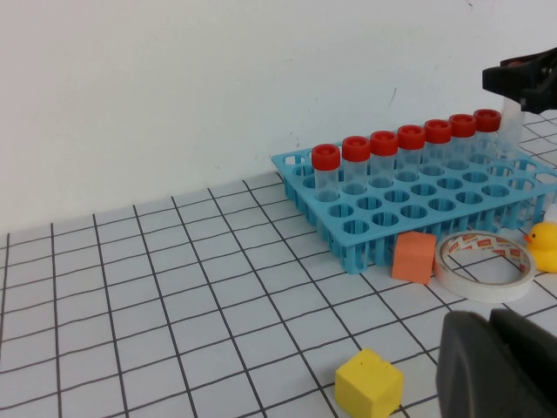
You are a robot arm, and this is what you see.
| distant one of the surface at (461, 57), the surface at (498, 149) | surface at (461, 57) |
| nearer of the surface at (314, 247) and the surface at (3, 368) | surface at (3, 368) |
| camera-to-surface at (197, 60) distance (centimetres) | 58.3 |
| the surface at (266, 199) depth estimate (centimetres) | 63.2 |
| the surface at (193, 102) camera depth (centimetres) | 60.4 |
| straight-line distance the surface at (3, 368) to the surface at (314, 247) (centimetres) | 29.6 |
